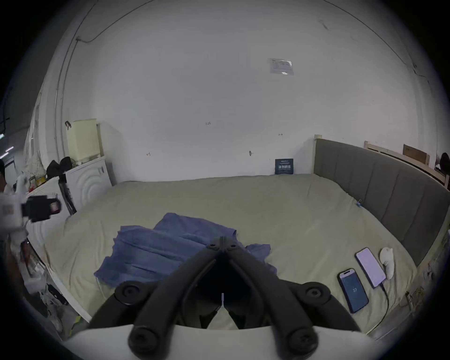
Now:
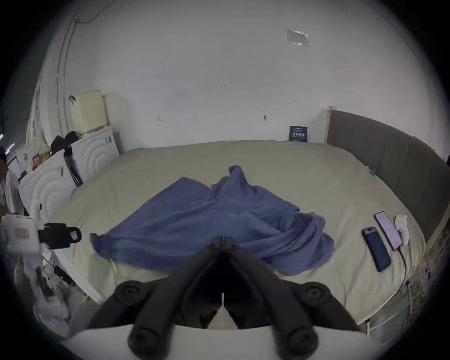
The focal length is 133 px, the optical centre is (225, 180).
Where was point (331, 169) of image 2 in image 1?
[313, 206]
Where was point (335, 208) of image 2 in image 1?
[310, 253]
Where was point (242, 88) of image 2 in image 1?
[227, 124]
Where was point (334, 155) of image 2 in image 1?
[319, 188]
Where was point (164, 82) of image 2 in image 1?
[154, 117]
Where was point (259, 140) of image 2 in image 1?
[245, 175]
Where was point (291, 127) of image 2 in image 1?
[276, 160]
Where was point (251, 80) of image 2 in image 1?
[236, 116]
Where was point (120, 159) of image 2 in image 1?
[113, 191]
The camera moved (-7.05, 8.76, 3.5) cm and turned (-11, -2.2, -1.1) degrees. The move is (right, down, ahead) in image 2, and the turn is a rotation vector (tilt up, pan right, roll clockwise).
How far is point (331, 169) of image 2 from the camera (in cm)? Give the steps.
Match in image 1: (313, 206)
Lens distortion: too large to triangulate
Depth ≈ 51.7 cm
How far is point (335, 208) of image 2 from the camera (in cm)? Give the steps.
Match in image 1: (310, 253)
Lens distortion: too large to triangulate
Depth ≈ 32.7 cm
